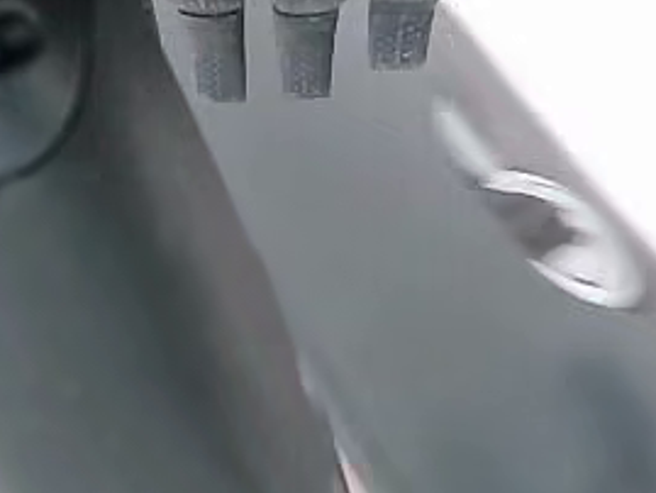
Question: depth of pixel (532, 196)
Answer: 66.2 centimetres

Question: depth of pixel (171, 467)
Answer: 7.9 centimetres

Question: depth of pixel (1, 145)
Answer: 5.6 centimetres

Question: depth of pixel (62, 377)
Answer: 6.9 centimetres

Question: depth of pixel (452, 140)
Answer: 64.7 centimetres

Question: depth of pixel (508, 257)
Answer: 59.9 centimetres

